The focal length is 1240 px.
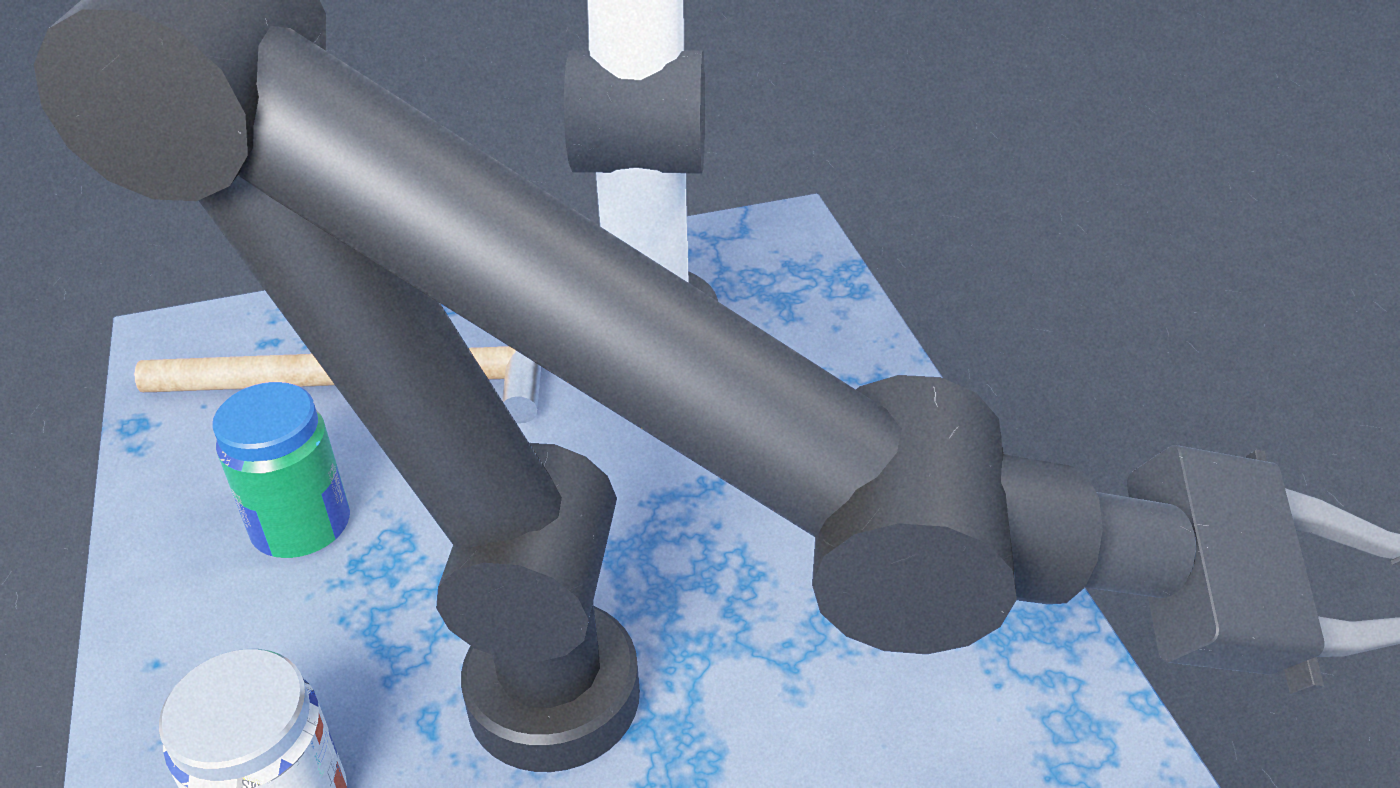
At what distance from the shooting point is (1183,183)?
244.8cm

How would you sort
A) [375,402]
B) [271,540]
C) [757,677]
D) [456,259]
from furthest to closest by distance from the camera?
[271,540]
[757,677]
[375,402]
[456,259]

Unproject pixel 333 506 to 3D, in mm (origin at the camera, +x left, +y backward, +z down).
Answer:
(241, -815, 74)

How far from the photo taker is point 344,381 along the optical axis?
54.5 cm

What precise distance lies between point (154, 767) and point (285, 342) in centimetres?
38.6

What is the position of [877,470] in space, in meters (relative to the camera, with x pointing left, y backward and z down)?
(-0.068, -0.477, 0.029)

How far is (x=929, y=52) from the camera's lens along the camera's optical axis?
2.89 meters

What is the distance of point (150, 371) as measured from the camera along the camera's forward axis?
935mm

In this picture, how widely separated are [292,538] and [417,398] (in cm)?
30.5

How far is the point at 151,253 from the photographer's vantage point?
2327 mm

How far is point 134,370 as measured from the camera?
38.32 inches

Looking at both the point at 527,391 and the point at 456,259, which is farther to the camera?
the point at 527,391

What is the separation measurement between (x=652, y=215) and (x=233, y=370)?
13.41 inches

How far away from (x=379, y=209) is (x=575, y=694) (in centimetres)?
33.6

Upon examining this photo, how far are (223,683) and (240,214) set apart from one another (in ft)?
0.88

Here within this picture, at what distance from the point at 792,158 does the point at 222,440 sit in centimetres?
191.9

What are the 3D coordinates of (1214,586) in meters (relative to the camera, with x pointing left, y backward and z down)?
(-0.215, -0.519, 0.081)

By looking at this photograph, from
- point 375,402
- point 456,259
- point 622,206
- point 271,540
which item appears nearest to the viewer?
point 456,259

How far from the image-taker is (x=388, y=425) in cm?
55.8

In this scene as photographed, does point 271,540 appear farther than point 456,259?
Yes

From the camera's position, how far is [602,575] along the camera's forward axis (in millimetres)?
808

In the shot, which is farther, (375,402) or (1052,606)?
(1052,606)

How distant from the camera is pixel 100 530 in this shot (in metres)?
0.85
